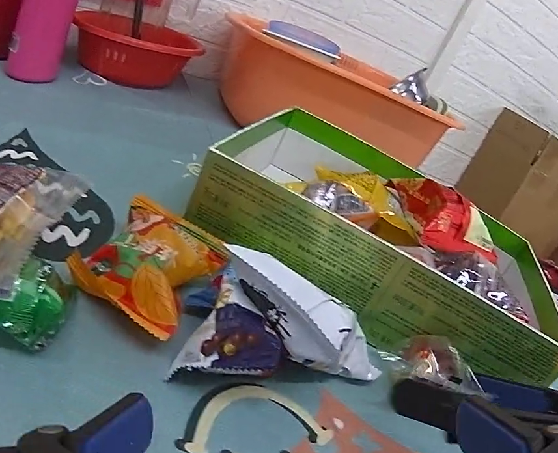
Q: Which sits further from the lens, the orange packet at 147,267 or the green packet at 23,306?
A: The farther one is the orange packet.
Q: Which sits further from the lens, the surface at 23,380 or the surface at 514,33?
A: The farther one is the surface at 514,33.
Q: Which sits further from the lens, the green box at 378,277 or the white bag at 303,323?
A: The farther one is the green box.
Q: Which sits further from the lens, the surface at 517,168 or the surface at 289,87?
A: The farther one is the surface at 517,168.
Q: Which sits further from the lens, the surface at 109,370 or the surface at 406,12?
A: The farther one is the surface at 406,12.
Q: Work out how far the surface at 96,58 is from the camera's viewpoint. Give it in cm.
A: Depth: 53 cm.
